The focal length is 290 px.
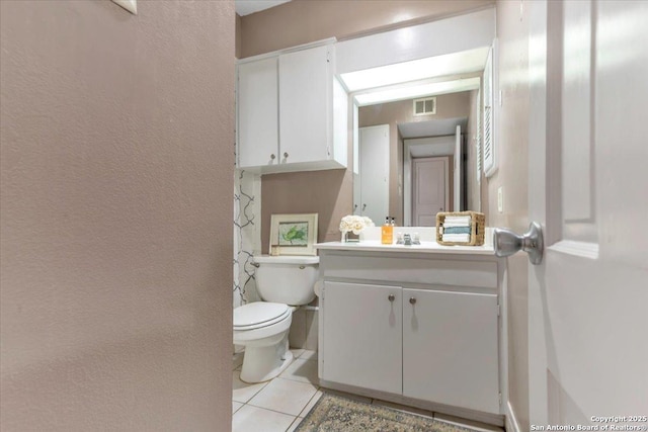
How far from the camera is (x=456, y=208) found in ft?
6.32

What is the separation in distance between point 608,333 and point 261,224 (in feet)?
7.46

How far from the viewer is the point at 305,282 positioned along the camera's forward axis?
2055 mm

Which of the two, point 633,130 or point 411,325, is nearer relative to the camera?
point 633,130

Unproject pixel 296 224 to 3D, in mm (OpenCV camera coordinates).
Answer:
(-222, 65, 2283)

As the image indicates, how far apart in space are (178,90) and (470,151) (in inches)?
72.6

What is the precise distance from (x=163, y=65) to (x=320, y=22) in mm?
1822

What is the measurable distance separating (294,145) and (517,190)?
1.43m

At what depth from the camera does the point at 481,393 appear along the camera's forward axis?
4.45 feet

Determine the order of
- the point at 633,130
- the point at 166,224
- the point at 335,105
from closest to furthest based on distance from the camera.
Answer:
1. the point at 633,130
2. the point at 166,224
3. the point at 335,105

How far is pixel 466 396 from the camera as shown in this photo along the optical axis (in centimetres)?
138

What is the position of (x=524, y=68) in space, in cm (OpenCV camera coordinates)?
(71, -52, 101)

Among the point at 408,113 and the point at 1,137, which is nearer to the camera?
the point at 1,137

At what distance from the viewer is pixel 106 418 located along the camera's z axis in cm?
52

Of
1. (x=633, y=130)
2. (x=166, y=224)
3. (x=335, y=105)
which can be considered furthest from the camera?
(x=335, y=105)

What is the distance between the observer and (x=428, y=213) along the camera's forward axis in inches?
79.0

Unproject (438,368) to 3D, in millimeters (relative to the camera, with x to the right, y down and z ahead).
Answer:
(570, 759, 1420)

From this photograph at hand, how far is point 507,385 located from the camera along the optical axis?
132 centimetres

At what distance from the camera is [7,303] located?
397 mm

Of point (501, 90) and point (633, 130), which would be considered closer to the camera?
point (633, 130)

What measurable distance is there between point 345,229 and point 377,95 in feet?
3.50

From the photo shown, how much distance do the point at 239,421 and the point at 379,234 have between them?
1.39m

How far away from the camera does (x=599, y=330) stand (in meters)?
0.30
